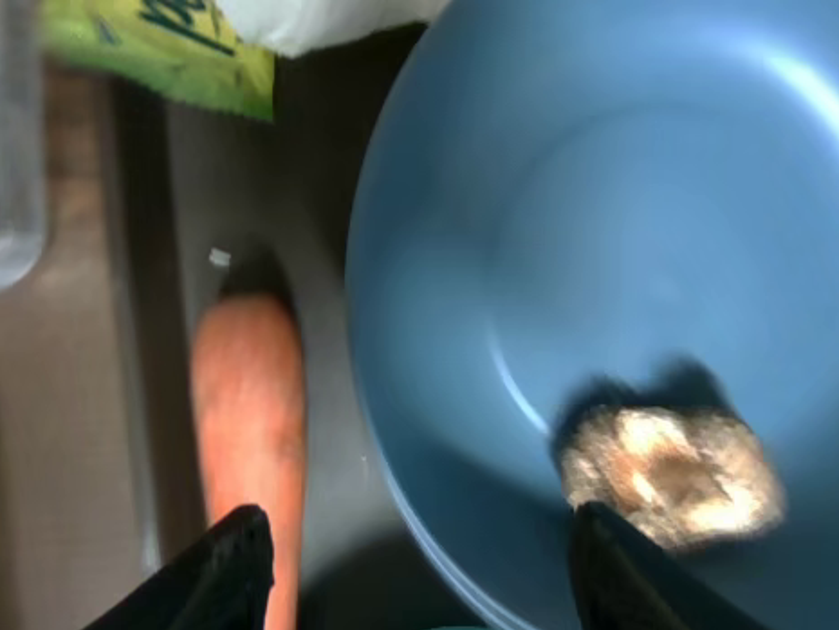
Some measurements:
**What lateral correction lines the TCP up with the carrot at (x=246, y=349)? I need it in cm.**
Probably 4.2 centimetres left.

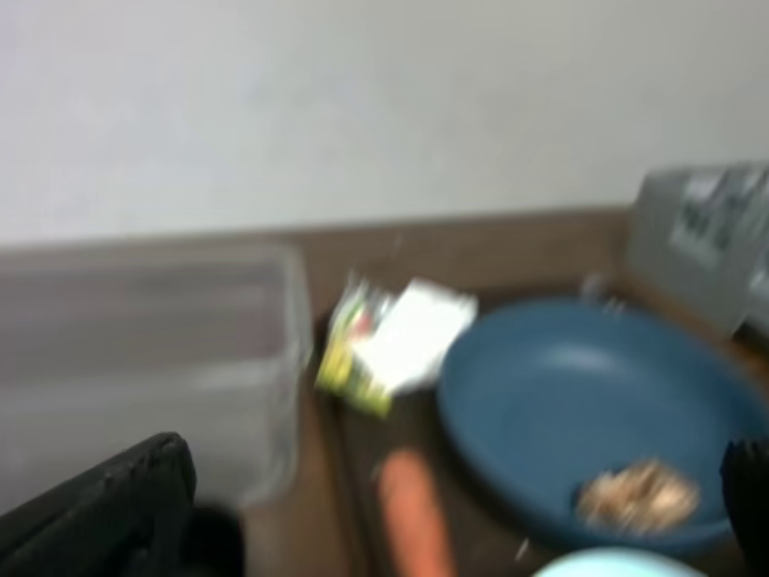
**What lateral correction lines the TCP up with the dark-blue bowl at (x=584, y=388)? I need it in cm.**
Probably 9.0 centimetres right.

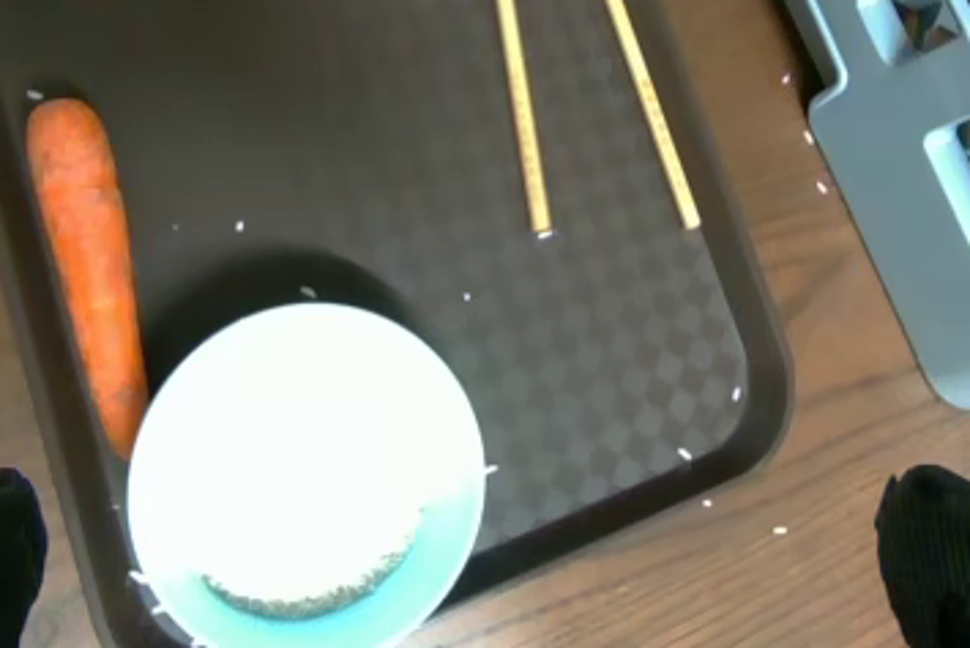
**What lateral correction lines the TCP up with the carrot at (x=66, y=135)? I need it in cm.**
Probably 14.4 centimetres left.

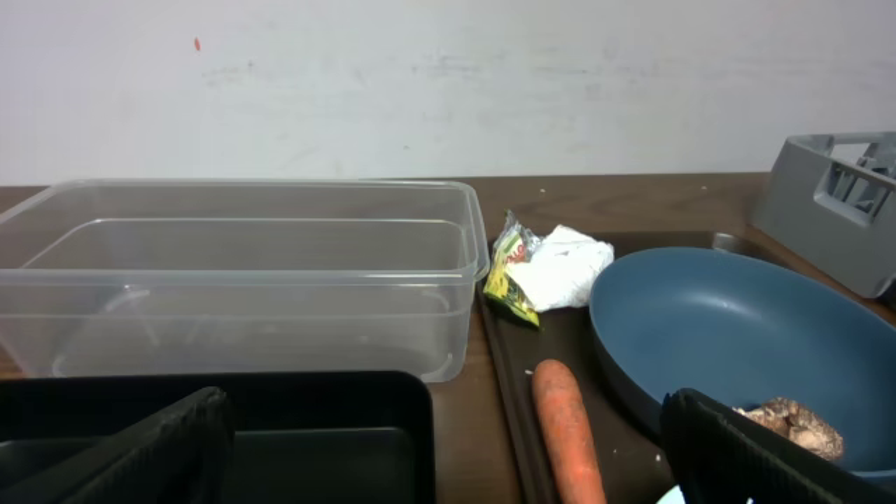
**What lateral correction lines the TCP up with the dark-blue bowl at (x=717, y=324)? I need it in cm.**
Probably 21.6 centimetres right.

